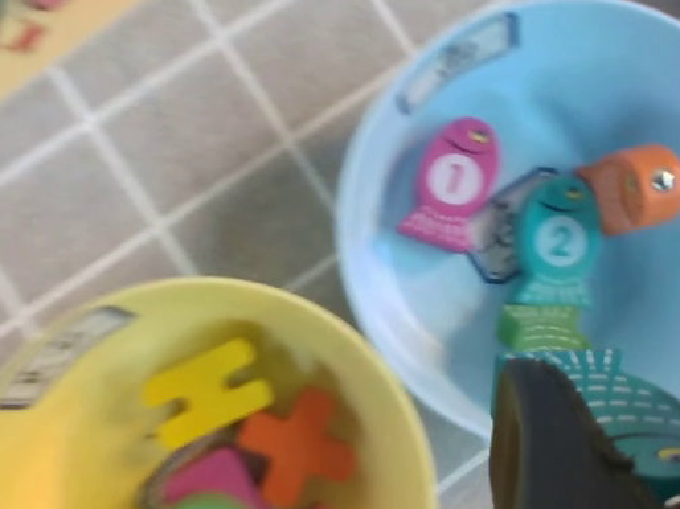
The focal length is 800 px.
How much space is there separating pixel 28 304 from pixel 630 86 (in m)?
0.19

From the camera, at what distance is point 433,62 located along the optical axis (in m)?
0.21

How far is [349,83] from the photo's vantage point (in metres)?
0.25

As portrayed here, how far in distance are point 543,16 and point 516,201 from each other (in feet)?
0.19

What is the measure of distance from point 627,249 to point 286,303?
0.11 m

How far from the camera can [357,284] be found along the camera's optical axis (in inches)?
8.08

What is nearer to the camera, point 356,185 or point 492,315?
point 356,185

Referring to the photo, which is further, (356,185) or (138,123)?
(138,123)

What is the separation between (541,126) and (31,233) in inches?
6.25

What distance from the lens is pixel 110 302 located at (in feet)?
0.64

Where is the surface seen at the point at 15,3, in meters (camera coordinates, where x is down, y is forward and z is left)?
(-0.076, 0.244, 0.098)

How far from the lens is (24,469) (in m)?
0.22

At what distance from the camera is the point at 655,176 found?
21.3 centimetres

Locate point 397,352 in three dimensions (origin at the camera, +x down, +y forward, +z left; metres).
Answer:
(0.027, 0.220, -0.016)

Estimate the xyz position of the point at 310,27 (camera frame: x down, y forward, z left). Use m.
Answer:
(-0.072, 0.254, 0.009)

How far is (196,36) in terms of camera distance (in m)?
0.25

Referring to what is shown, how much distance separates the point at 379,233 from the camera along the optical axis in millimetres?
243

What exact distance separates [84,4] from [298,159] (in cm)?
8.0

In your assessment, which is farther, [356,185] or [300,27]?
[300,27]

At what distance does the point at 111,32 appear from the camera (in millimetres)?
249

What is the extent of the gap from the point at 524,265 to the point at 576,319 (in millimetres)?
22
